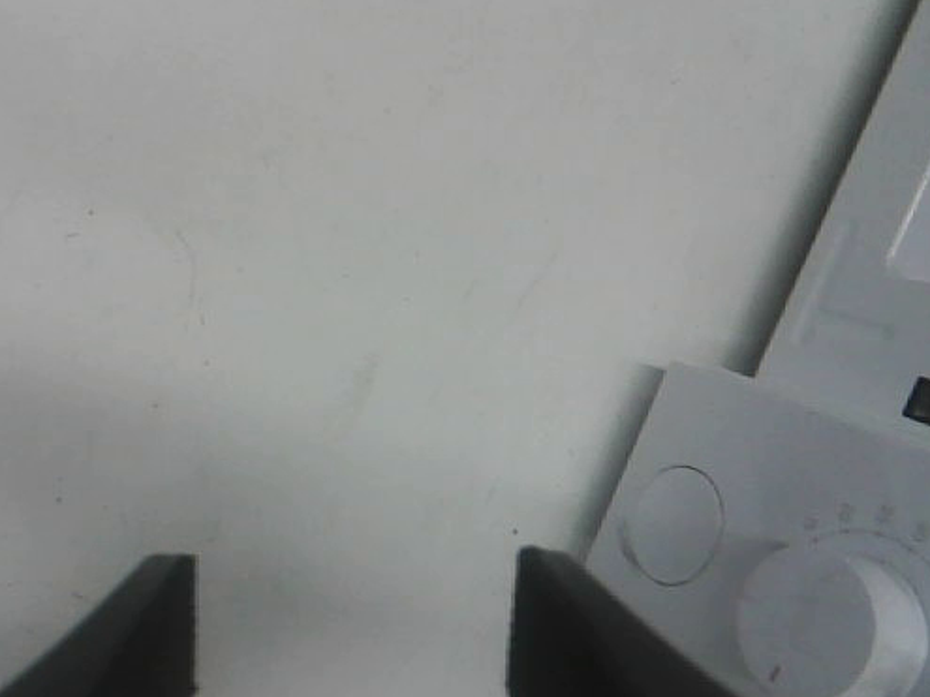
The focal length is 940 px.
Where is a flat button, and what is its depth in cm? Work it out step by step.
Pixel: (677, 525)
Edge pixels: (643, 572), (710, 479)
Size in the image = √((710 - 643)² + (572 - 479)²) = 115 px
Real size ≈ 3.6 cm
Distance = focal length × real size / size in the image = 940 × 3.6 / 115 = 29.4 cm
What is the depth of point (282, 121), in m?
0.256
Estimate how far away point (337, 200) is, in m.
0.266
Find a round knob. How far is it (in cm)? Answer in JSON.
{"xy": [827, 626], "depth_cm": 21.4}
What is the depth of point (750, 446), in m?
0.270
